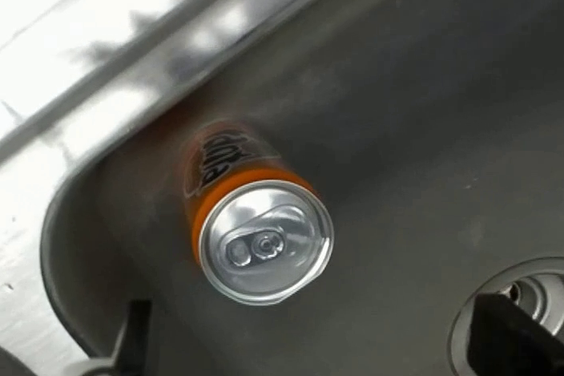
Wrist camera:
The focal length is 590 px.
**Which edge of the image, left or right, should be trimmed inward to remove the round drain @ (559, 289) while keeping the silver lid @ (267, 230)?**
Right.

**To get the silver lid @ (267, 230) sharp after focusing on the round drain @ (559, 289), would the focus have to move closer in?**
Yes.

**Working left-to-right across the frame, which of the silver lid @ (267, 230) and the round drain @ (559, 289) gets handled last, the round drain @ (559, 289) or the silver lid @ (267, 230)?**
The round drain.

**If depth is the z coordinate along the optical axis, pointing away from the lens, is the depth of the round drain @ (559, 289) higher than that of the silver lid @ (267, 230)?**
Yes.

